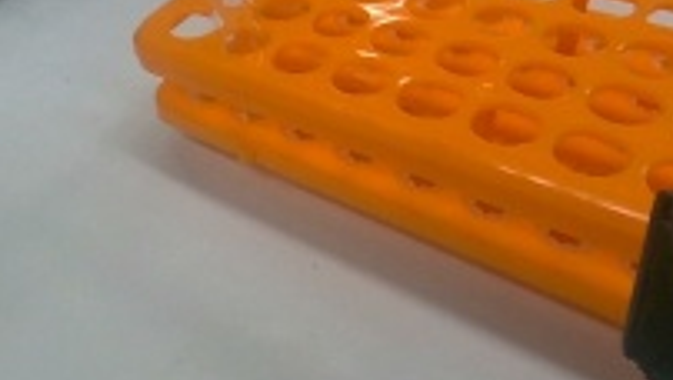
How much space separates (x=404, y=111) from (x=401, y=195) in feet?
0.091

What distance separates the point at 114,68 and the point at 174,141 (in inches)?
2.50

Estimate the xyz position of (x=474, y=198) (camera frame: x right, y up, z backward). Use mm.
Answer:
(36, -2, -203)

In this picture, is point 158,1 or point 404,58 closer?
point 404,58

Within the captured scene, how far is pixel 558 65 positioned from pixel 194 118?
118 mm

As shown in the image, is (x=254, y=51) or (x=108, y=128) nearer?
(x=254, y=51)

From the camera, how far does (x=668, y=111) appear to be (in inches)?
8.05

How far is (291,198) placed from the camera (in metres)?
0.256

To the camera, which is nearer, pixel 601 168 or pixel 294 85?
pixel 601 168

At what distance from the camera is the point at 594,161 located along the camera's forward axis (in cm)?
19.7

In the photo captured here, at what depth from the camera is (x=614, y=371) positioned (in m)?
0.205

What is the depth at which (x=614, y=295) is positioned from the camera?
0.648 feet

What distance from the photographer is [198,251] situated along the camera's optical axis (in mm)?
239

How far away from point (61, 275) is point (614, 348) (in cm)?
17.0

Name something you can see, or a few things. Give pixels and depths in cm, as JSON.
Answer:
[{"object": "orange rack", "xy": [594, 75], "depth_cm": 21.7}]

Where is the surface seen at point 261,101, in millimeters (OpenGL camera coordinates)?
(-24, 28, -227)

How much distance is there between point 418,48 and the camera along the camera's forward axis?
23.6 centimetres

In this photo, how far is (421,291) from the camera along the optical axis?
0.225 metres
